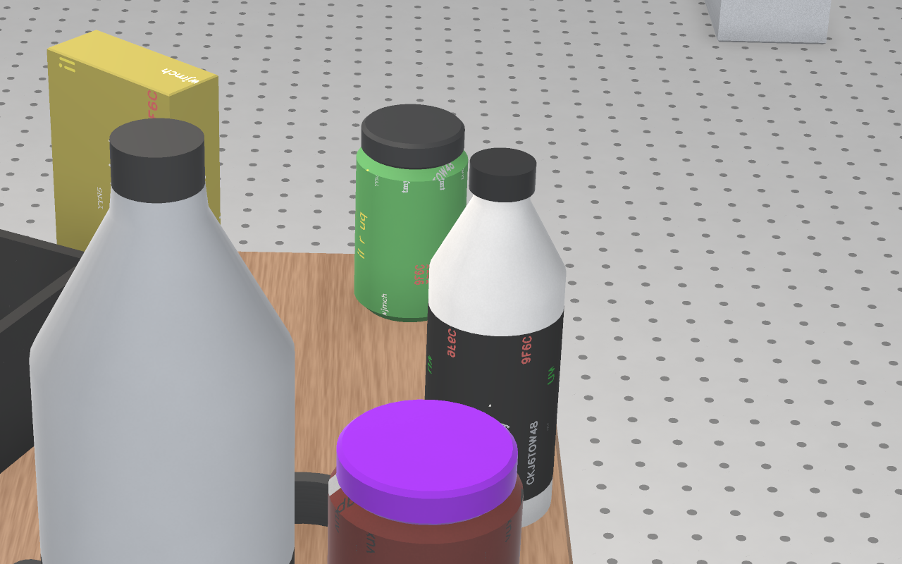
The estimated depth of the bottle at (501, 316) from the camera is 1.04m.
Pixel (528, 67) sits 3.62m from the camera.
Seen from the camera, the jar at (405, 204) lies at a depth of 1.23m.
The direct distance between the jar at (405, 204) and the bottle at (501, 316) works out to 0.20m.
